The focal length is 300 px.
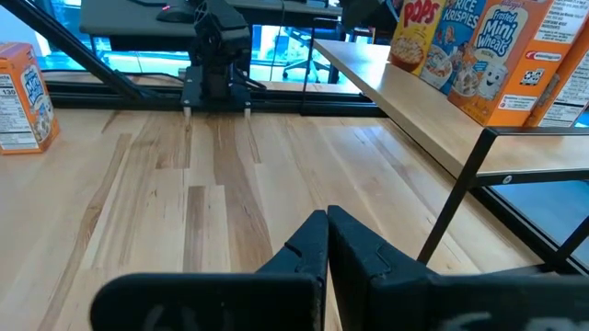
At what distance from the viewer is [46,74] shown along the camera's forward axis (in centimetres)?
57.3

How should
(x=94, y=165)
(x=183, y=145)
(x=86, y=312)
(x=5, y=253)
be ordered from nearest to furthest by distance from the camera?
(x=86, y=312) → (x=5, y=253) → (x=94, y=165) → (x=183, y=145)

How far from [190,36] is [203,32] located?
0.355 meters

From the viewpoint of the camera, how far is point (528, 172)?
223 millimetres

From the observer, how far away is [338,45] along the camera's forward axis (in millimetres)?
502

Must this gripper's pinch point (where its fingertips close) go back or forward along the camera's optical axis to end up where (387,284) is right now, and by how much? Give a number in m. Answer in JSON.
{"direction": "back", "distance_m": 0.055}

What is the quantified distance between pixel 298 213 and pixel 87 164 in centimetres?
28.3

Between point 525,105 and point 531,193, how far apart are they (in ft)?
0.804

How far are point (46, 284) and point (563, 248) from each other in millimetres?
516

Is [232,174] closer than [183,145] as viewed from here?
Yes

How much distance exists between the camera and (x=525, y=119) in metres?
0.296

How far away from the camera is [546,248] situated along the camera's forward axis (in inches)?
13.91

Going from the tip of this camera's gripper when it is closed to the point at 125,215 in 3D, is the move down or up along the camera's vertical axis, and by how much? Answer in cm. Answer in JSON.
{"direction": "down", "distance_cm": 3.7}

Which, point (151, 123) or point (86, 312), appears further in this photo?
point (151, 123)

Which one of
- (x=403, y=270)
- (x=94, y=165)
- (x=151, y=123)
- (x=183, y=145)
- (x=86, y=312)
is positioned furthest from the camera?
(x=151, y=123)

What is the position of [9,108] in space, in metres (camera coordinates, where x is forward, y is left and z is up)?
(0.348, 0.342, 0.067)

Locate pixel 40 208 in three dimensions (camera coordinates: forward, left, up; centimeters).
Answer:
(31.5, 27.8, -4.7)

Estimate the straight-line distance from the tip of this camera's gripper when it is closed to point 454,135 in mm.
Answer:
199

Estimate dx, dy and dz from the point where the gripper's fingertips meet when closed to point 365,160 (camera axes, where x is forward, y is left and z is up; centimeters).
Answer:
(38.3, -9.8, 2.5)

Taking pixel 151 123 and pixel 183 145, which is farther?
pixel 151 123

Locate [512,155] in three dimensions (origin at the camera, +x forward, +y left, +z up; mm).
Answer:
(241, -173, 7)

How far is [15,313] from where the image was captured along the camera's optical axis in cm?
22.8

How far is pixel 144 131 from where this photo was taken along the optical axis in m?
0.470

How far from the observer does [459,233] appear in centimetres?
37.7

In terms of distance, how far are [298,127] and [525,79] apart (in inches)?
14.12

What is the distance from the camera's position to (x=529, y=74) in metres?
0.268

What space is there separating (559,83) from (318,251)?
329mm
